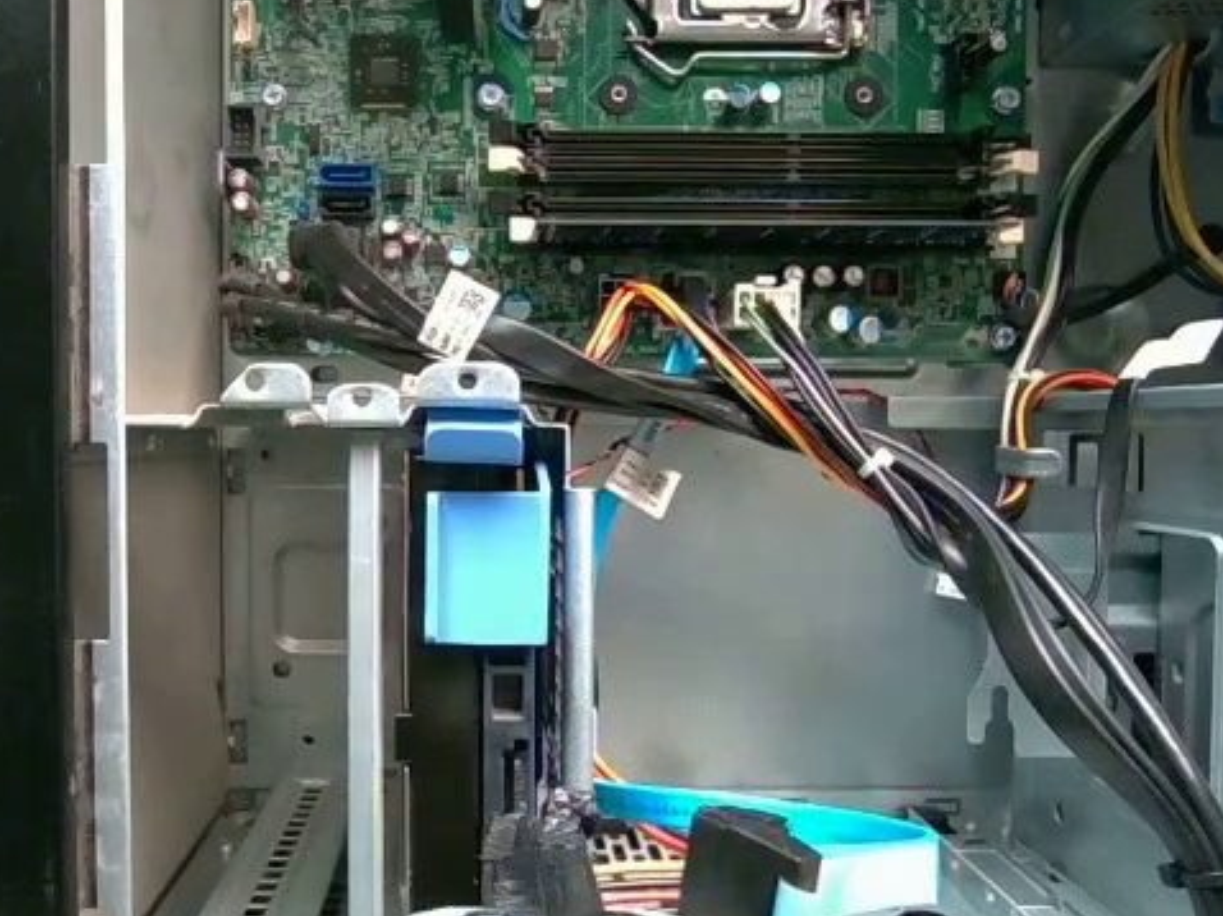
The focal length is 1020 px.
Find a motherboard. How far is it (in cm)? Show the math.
Pixel: (715, 67)
Edges: (231, 103), (1027, 103)
Apparent size = 1027 − 231 = 796 px
Real size ≈ 24.1 cm
Distance from the camera = focal length × real size ÷ apparent size = 1020 × 24.1 ÷ 796 = 30.9 cm
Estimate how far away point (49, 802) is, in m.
0.156
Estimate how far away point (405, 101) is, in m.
0.305
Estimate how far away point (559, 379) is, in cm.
24.6
